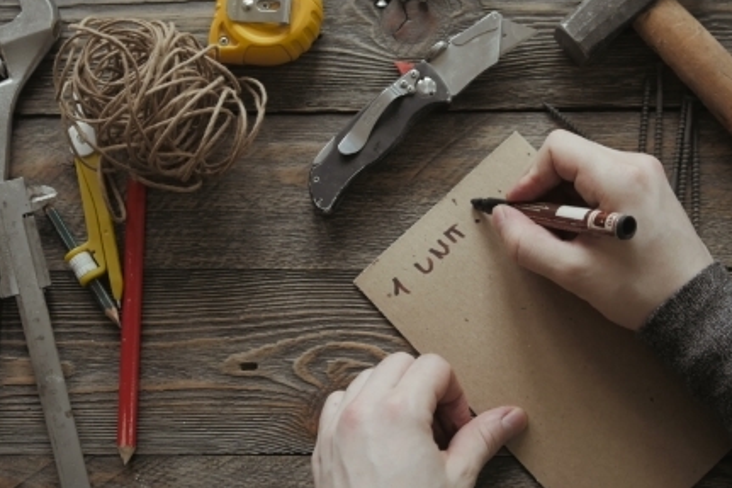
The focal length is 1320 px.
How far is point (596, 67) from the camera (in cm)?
76.6
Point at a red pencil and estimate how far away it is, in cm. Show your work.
Position in the image: (131, 320)
Edge pixels: (124, 463), (135, 181)
Size in the image = sqrt((135 - 124)**2 + (463 - 181)**2) = 282 px
Actual size ~ 15.9 cm
Distance from the camera = focal length * actual size / size in the image = 1320 * 15.9 / 282 = 74.4 cm
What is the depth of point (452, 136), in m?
0.765
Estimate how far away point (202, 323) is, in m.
0.754
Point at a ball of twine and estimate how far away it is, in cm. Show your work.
Position in the image: (153, 104)
Edge pixels: (58, 51), (242, 153)
Size in the image = sqrt((242 - 58)**2 + (153 - 51)**2) = 210 px
Actual size ~ 11.4 cm
Distance from the camera = focal length * actual size / size in the image = 1320 * 11.4 / 210 = 71.7 cm
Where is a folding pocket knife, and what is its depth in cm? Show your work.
Position in the image: (410, 104)
Edge pixels: (309, 189), (508, 19)
Size in the image = sqrt((508 - 309)**2 + (189 - 19)**2) = 262 px
Actual size ~ 14.8 cm
Distance from the camera = focal length * actual size / size in the image = 1320 * 14.8 / 262 = 74.6 cm
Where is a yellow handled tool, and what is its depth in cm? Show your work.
Position in the image: (95, 218)
Edge pixels: (80, 121), (118, 301)
Size in the image = sqrt((118 - 80)**2 + (301 - 121)**2) = 184 px
Actual size ~ 10.5 cm
Distance from the camera = focal length * actual size / size in the image = 1320 * 10.5 / 184 = 75.3 cm
